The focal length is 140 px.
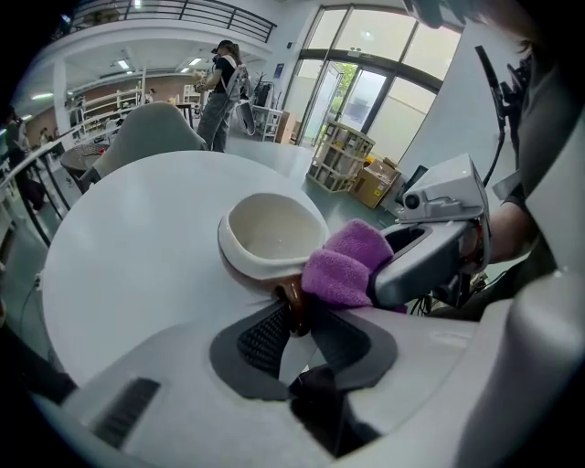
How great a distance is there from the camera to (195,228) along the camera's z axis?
16.2 cm

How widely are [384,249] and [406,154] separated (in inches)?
127.98

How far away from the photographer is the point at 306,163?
2754mm

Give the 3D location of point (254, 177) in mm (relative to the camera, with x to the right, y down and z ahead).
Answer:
(-94, -118, 287)

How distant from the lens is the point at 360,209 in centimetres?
206.7

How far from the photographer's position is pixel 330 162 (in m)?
1.915

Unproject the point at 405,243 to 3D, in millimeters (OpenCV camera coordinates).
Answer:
(120, 14, 130)

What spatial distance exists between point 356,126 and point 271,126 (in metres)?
2.140

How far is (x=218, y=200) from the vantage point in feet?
0.687

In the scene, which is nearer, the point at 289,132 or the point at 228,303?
the point at 228,303

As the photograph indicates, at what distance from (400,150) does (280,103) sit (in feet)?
11.486

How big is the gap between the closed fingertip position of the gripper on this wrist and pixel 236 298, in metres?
0.075

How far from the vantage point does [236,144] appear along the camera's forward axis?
2.499 meters

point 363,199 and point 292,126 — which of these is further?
point 292,126

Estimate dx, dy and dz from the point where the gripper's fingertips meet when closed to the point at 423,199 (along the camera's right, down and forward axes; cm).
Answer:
(12.6, -8.7, 0.4)

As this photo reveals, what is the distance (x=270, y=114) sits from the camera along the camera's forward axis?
2797 mm

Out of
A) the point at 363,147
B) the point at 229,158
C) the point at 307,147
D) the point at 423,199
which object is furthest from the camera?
the point at 307,147

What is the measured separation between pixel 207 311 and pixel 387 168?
294.8cm

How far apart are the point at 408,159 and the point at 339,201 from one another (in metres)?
1.791

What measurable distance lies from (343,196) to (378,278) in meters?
2.290

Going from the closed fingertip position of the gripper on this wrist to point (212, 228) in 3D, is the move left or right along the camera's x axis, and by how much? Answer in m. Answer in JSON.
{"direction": "left", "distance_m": 0.124}

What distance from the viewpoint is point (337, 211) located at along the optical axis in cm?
183.3

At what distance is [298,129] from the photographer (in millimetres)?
3439

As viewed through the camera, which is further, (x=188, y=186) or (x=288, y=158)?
(x=288, y=158)

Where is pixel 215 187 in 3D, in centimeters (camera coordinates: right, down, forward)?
(-15.1, -8.0, 22.7)

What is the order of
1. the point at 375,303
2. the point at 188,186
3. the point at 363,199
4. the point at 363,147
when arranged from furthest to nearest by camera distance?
1. the point at 363,199
2. the point at 363,147
3. the point at 188,186
4. the point at 375,303

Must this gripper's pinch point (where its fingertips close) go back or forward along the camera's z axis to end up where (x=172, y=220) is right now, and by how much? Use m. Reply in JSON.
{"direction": "forward", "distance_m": 0.046}
